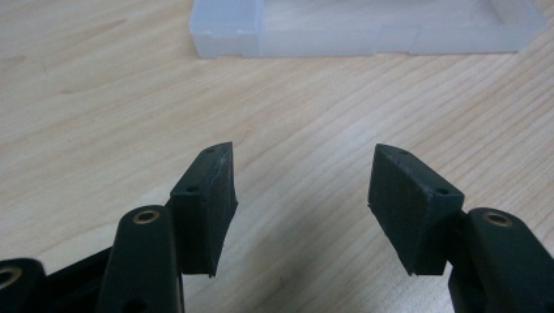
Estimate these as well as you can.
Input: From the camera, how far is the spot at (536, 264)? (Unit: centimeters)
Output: 5.5 cm
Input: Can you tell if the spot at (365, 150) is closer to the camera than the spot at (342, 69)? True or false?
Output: true
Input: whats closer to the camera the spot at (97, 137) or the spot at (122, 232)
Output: the spot at (122, 232)
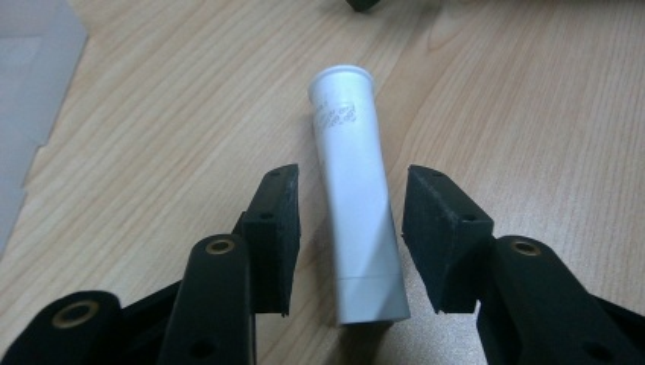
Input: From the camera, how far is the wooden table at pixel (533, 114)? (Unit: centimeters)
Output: 14.6 cm
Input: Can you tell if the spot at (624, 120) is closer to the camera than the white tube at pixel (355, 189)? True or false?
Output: false
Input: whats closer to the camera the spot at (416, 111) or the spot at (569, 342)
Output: the spot at (569, 342)
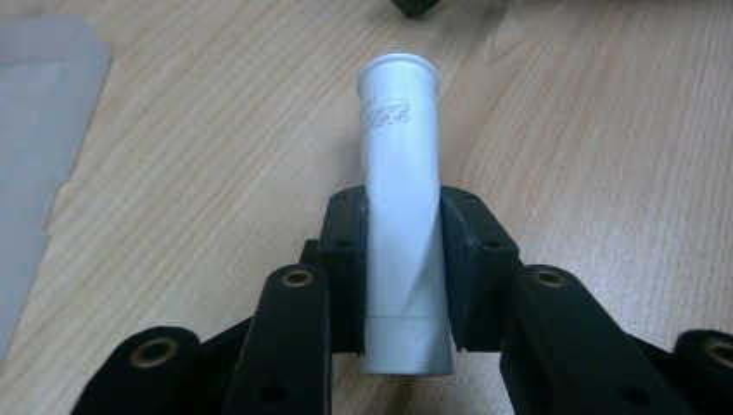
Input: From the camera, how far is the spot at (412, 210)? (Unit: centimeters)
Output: 9.5 cm
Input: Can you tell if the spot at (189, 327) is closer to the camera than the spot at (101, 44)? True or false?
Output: true
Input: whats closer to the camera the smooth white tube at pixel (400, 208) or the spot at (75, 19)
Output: the smooth white tube at pixel (400, 208)
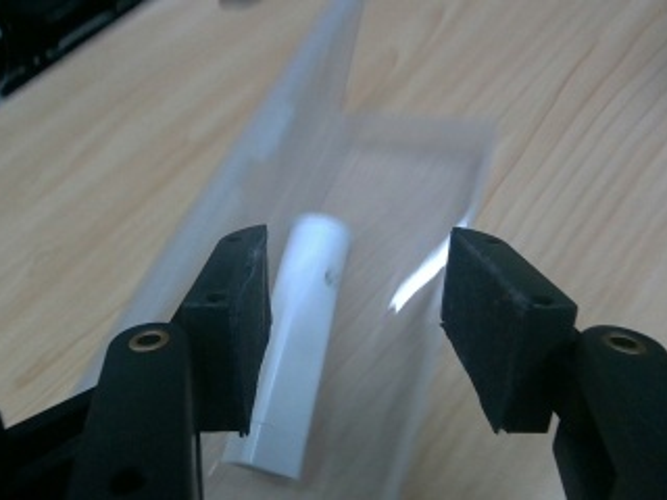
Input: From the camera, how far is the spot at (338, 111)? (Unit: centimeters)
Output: 24.7 cm
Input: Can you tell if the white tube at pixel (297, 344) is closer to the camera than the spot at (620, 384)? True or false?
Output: false
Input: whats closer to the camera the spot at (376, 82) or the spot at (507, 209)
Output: the spot at (507, 209)
